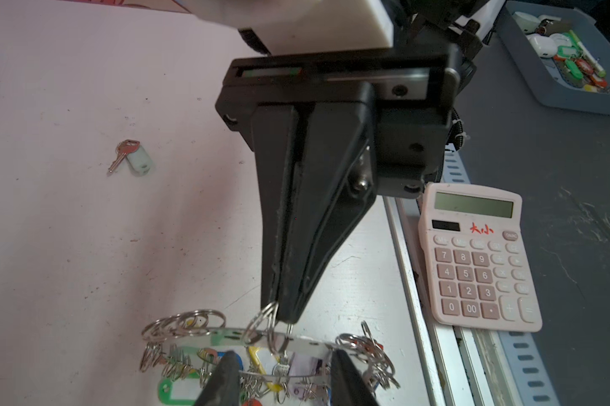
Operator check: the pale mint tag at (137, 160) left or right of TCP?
left
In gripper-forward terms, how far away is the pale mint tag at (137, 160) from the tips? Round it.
27 cm
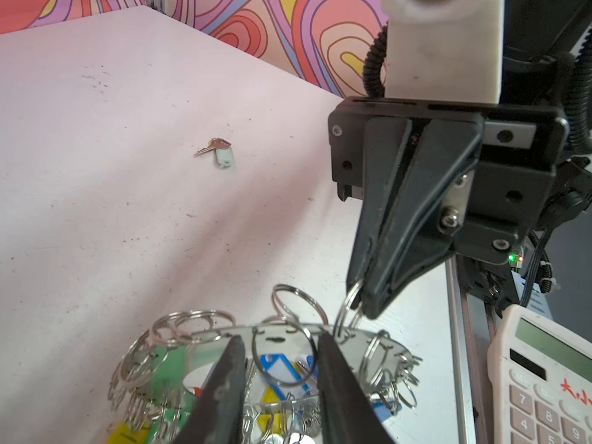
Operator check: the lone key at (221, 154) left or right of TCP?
left
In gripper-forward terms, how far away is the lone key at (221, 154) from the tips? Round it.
30 cm
